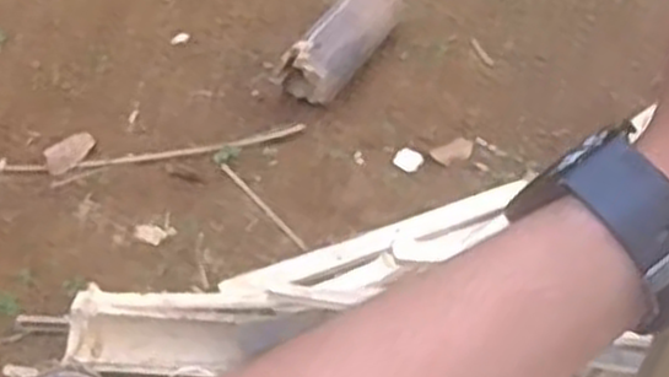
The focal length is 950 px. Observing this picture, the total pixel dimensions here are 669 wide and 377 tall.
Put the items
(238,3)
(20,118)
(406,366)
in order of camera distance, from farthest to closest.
1. (238,3)
2. (20,118)
3. (406,366)

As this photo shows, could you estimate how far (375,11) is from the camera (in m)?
1.638

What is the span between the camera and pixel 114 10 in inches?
67.23

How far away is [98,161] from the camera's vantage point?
1.402 meters

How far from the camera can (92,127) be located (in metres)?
1.468

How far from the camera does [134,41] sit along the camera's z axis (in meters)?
1.657

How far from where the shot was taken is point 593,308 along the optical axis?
0.253 metres

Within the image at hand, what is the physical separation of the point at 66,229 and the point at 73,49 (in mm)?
454

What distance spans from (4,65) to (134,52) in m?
0.214

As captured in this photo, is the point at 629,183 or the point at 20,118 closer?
the point at 629,183

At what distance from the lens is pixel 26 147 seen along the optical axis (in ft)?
4.617

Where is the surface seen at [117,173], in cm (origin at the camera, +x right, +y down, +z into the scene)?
(-31.5, -2.3, 138.2)

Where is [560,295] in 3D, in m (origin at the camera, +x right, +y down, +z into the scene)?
(0.058, 0.027, 0.249)

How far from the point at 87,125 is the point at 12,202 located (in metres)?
0.202

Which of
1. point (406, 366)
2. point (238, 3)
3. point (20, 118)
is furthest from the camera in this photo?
point (238, 3)

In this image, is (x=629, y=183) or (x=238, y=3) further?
(x=238, y=3)

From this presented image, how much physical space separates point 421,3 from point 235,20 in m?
0.376

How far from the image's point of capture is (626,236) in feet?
0.844

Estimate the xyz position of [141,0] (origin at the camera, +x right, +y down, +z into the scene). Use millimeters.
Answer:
(-357, -349, 1736)

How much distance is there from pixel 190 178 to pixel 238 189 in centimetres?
7.2

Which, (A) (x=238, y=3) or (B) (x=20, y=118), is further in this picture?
(A) (x=238, y=3)

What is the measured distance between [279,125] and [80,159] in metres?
0.311

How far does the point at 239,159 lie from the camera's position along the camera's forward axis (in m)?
1.440
